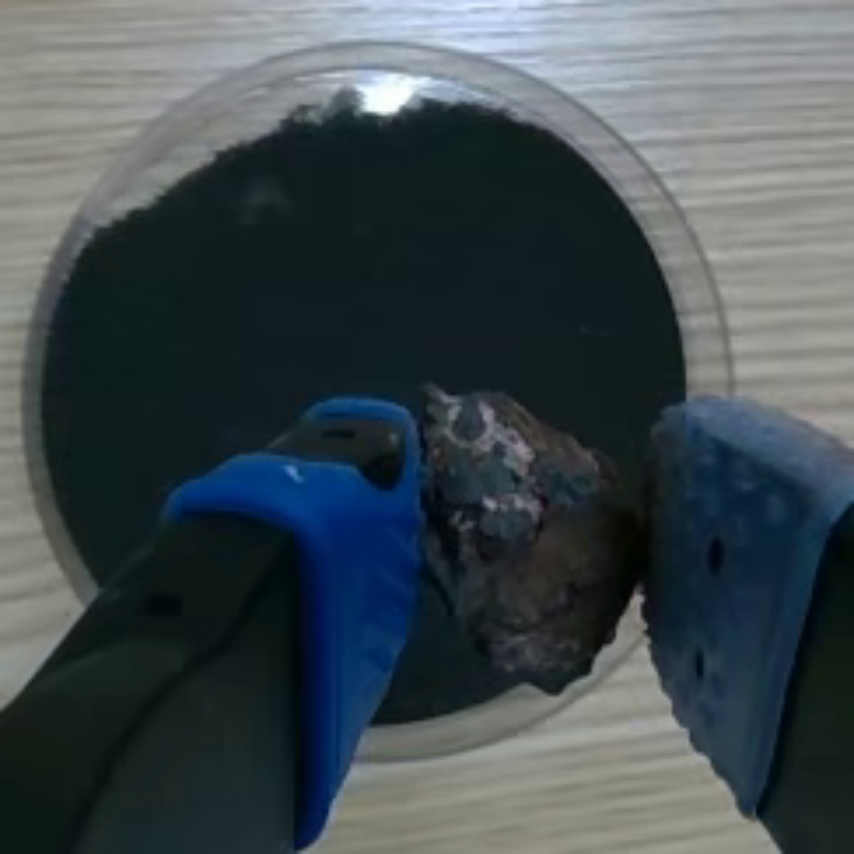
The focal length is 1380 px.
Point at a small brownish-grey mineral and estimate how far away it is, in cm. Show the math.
Pixel: (533, 537)
Opposite edges: (530, 415), (537, 684)
Size in pixels = √((537 − 530)² + (684 − 415)²) = 269 px
Physical size ≈ 2.9 cm
Depth = focal length × physical size ÷ size in pixels = 1380 × 2.9 ÷ 269 = 14.9 cm
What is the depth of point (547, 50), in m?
0.18
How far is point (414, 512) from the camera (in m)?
0.14
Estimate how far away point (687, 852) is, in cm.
19.5
